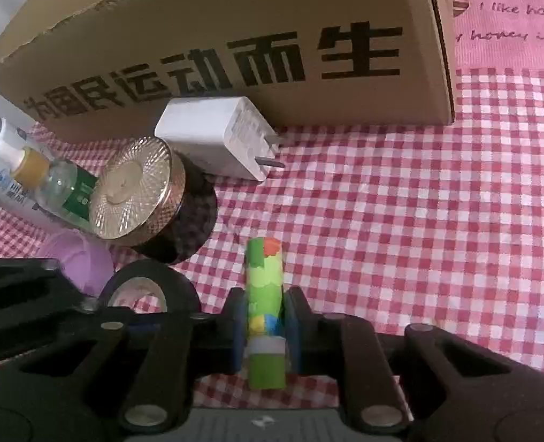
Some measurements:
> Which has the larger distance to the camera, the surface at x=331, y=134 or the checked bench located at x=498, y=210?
surface at x=331, y=134
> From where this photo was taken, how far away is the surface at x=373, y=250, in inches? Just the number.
6.3
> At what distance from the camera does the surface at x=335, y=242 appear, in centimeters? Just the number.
17.0
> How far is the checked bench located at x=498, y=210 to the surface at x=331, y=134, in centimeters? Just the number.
9.0
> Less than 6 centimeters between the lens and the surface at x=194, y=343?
no
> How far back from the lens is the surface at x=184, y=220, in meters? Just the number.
0.188
